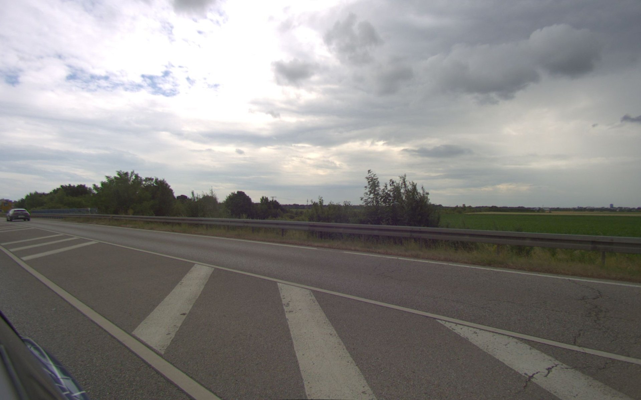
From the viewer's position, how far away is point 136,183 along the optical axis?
34.2 m

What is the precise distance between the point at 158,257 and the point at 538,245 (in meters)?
9.52

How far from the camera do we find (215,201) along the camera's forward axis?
79.6 ft

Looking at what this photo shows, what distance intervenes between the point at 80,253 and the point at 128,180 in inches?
1014

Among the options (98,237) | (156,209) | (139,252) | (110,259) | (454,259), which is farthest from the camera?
(156,209)

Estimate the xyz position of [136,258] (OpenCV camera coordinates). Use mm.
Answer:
(-4922, 1596, 9141)

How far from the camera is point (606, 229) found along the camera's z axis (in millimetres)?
53633

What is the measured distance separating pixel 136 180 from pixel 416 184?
31.3 meters

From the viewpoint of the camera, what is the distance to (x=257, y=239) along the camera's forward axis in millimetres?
13077

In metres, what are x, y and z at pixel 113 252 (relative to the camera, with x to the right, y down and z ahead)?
(-6.28, 1.64, 10.37)

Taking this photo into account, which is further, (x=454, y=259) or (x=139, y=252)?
(x=139, y=252)

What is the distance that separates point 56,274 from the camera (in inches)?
282

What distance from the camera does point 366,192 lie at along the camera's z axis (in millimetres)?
13462

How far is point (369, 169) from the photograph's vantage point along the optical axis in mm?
13525

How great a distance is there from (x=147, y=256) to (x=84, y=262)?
4.86 feet

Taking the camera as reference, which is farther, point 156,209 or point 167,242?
point 156,209

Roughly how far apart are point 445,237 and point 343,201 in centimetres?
545

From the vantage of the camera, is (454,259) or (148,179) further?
(148,179)

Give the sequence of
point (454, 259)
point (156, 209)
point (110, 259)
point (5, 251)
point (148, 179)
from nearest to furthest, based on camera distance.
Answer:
1. point (454, 259)
2. point (110, 259)
3. point (5, 251)
4. point (156, 209)
5. point (148, 179)

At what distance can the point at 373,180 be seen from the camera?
13.1 metres

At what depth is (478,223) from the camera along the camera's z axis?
74.3 meters

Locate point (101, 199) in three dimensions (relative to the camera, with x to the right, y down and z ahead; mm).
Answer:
(-20564, 69, 32092)

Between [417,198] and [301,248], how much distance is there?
533cm
